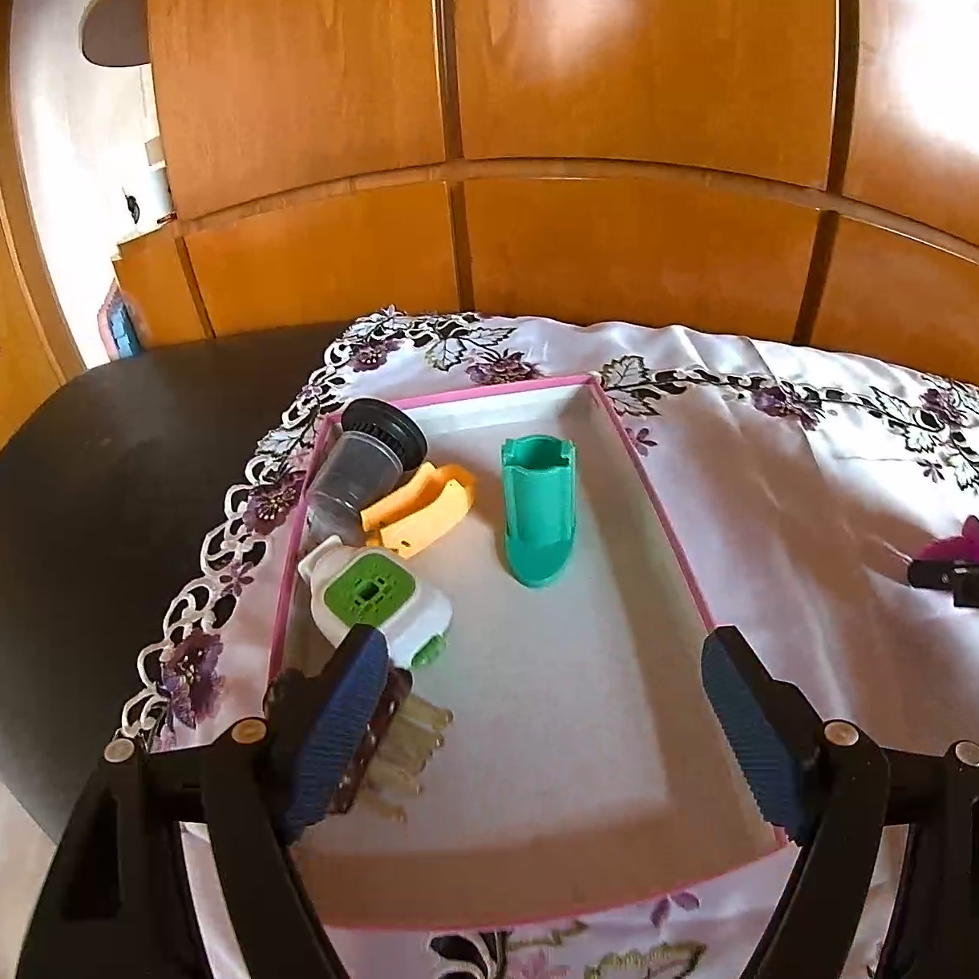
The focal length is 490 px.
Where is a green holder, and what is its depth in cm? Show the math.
Location: (540, 474)
Edges: (538, 435), (540, 586)
Size in pixels = √((540 − 538)² + (586 − 435)²) = 151 px
Physical size ≈ 7.4 cm
Depth = focal length × physical size ÷ size in pixels = 490 × 7.4 ÷ 151 = 24.0 cm
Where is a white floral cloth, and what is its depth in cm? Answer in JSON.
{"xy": [798, 470], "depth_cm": 31.1}
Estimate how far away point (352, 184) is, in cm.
41.7
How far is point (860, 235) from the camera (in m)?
0.388
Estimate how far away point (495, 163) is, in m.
0.400
